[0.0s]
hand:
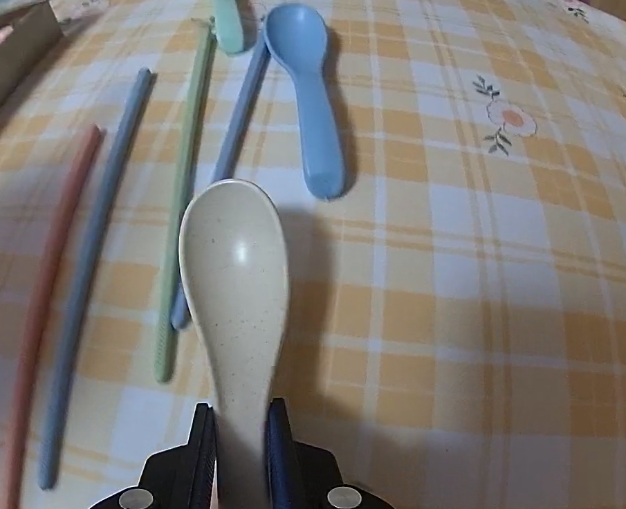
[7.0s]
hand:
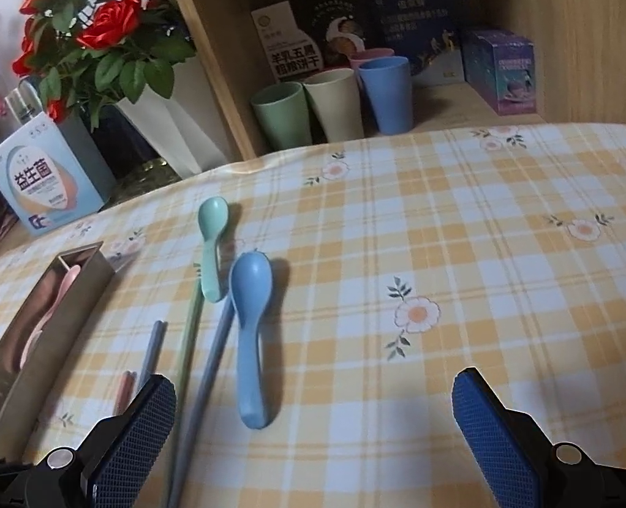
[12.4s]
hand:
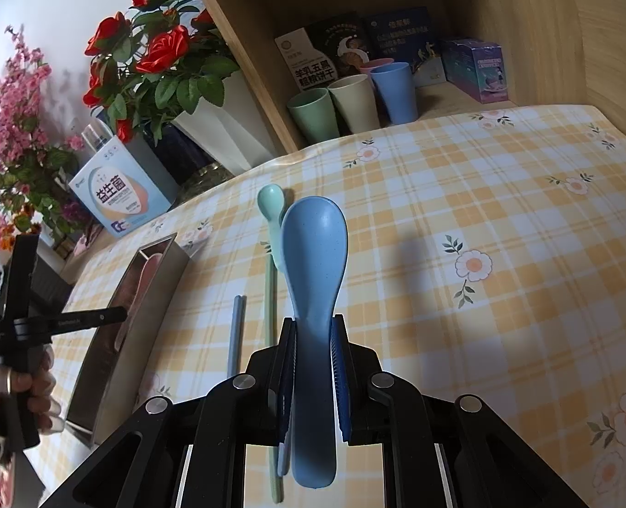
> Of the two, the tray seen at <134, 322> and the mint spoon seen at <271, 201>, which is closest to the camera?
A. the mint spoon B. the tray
B
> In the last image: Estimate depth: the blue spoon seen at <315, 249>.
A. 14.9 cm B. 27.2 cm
A
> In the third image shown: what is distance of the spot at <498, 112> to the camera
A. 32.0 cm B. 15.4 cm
A
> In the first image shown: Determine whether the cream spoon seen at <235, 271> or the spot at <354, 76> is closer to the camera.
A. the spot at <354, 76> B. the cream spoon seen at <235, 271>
B
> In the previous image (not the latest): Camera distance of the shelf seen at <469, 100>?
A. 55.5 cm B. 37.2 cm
A
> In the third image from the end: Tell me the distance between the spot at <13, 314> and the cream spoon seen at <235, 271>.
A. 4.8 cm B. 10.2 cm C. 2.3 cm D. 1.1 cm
B
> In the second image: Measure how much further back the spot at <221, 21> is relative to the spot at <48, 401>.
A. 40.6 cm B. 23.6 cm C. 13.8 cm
C
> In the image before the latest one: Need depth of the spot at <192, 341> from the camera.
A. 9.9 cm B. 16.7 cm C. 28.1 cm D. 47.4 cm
C
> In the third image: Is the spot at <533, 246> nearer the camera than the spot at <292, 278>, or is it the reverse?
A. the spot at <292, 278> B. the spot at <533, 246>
A
